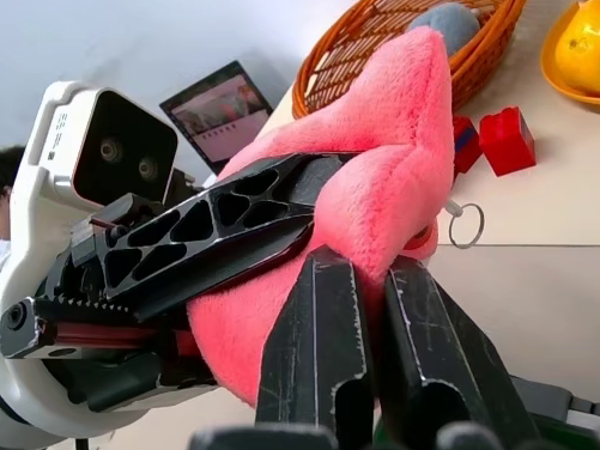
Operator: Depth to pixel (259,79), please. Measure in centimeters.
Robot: 90.5
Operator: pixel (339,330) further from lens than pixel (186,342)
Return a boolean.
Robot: False
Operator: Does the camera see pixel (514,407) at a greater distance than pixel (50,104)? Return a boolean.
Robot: False
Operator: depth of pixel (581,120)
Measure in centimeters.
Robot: 34.7
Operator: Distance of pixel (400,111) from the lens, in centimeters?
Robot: 10.5
